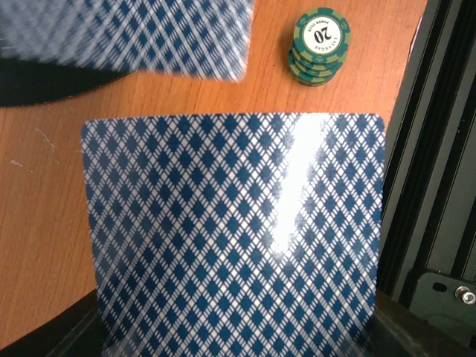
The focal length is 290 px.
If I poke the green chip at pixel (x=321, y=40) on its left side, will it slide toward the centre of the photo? no
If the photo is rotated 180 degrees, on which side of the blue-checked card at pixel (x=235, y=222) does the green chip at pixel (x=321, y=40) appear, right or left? left
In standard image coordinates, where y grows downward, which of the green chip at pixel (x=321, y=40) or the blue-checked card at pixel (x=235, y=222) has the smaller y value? the green chip
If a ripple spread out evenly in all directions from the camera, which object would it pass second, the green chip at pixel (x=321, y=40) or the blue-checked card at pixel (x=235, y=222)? the green chip
